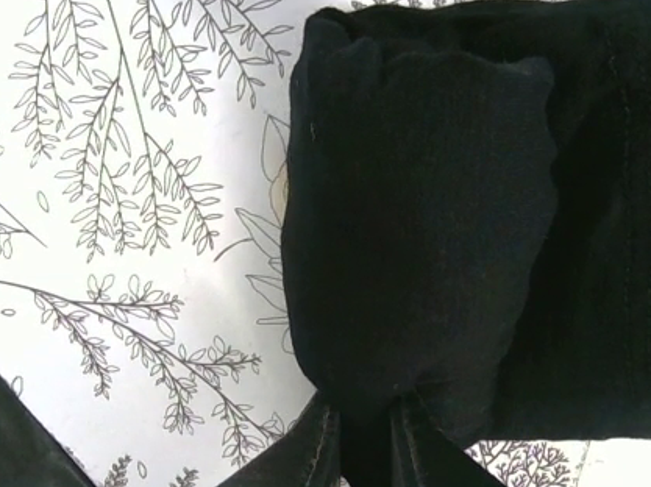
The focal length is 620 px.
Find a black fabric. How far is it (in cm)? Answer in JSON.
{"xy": [558, 205], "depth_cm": 11.7}
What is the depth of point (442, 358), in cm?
11.9
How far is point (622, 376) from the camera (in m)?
0.123
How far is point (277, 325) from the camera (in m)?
0.165
